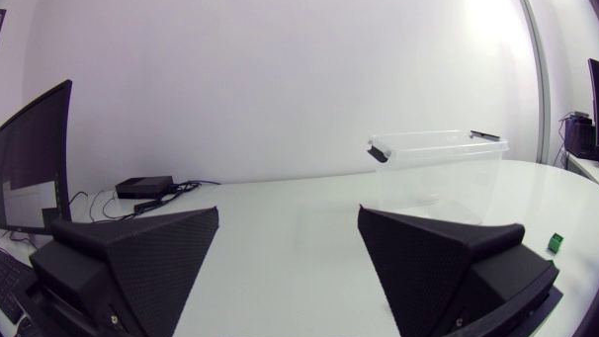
From the lens, the spot at pixel x=371, y=114 is about 0.756 m away.
Along the camera's viewing axis, the spot at pixel x=307, y=277 is 0.323 m out.
From where the picture was taken, the spot at pixel x=378, y=2 is about 0.632 m away.
Seen from the camera, the spot at pixel x=160, y=189 lies at a depth of 0.702 m.
Of the spot at pixel x=179, y=99 and the spot at pixel x=298, y=315, the lower depth value goes to the spot at pixel x=298, y=315.
The spot at pixel x=163, y=61 sits 0.683 m from the camera.
